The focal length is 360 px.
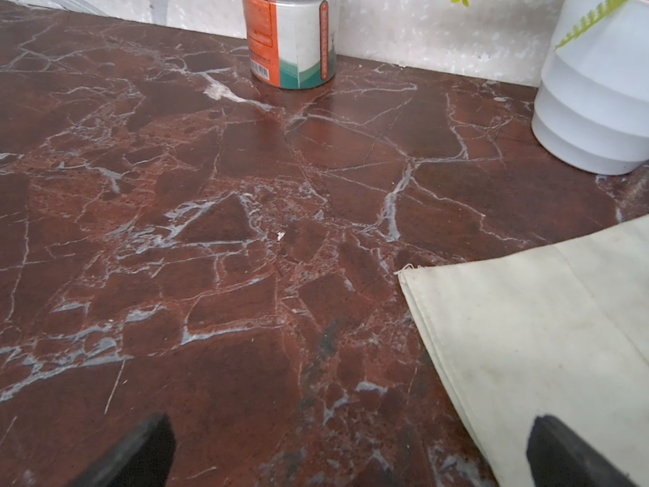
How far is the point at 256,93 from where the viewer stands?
0.32 m

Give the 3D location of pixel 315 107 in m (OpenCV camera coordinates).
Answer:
(-0.008, -0.112, 0.315)

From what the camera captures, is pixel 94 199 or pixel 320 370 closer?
pixel 320 370

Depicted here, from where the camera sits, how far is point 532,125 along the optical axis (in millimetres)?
306

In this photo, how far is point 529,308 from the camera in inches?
7.75

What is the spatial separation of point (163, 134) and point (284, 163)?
0.317 feet

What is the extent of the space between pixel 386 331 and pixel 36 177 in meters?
0.24

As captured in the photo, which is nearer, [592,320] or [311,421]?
[311,421]

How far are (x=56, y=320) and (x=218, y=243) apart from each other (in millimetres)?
84

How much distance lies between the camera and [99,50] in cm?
35.2

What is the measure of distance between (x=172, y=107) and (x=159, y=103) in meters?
0.01

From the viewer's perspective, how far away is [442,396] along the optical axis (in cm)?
17.5

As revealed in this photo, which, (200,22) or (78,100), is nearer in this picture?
(78,100)

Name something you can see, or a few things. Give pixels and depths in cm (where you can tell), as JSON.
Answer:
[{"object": "small clear jar", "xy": [289, 24]}, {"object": "cream cloth glove", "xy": [627, 345], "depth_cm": 18.3}]

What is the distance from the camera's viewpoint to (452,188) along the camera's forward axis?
0.26 m

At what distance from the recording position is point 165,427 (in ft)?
0.32

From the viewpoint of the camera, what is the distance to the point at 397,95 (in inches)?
13.14

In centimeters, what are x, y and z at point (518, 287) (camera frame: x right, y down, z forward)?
(11.2, 2.3, 20.5)
